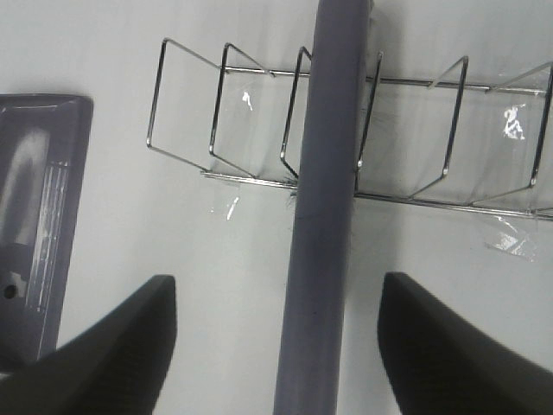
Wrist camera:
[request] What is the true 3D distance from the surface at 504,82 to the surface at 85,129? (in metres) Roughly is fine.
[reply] 0.31 m or so.
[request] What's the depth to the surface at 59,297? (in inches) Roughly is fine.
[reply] I'd estimate 14 in.
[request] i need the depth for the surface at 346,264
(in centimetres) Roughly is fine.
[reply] I'd estimate 20 cm.
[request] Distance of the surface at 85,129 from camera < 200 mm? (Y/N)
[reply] N
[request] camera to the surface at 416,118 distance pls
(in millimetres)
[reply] It's 299 mm away.
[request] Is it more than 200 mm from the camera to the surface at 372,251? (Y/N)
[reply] Y
